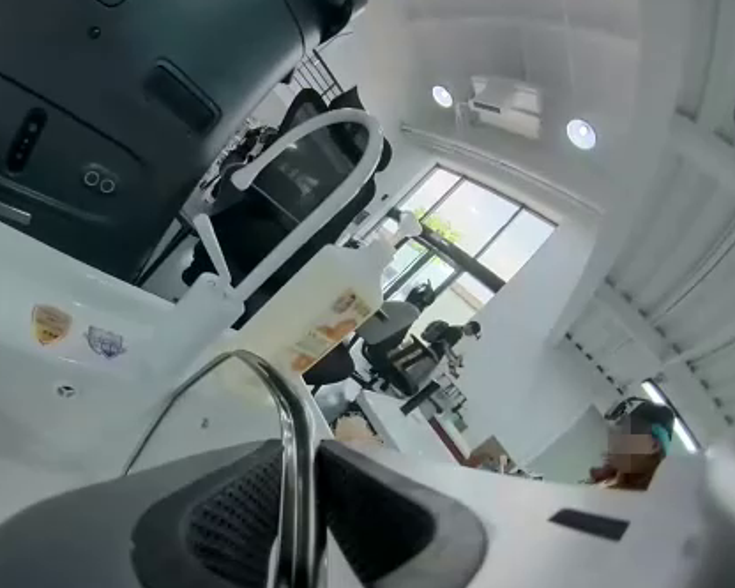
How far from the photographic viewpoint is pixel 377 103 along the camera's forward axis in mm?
4616

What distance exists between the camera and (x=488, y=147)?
493.3 centimetres

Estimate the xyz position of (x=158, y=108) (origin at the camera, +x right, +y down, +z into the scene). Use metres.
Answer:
(-0.260, -0.260, 0.246)

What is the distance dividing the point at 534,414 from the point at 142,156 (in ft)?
14.839

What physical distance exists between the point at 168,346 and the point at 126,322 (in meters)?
0.066

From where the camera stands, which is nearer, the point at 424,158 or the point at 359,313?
the point at 359,313

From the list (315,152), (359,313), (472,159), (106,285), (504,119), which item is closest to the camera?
(106,285)

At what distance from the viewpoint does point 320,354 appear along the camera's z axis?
0.340 metres

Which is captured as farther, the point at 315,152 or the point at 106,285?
the point at 315,152

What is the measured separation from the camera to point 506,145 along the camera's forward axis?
4781mm

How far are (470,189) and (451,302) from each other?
252.2 cm

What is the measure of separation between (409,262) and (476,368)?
239.5 centimetres

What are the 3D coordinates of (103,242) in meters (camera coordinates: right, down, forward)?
(-0.411, -0.093, 0.291)

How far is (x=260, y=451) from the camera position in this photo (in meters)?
0.083

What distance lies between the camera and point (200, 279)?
213 mm

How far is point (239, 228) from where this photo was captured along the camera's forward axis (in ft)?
1.772

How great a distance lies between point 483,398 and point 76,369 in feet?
14.234

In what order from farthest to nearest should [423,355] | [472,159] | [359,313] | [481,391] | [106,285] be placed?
[472,159] → [481,391] → [423,355] → [359,313] → [106,285]

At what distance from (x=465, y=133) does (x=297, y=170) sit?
229.37 inches

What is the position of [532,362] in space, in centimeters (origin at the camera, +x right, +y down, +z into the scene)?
(244.0, 94.8, 371.3)

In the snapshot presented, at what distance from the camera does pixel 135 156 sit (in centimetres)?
26.0

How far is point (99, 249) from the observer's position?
0.956 ft

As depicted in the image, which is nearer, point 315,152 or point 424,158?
point 315,152
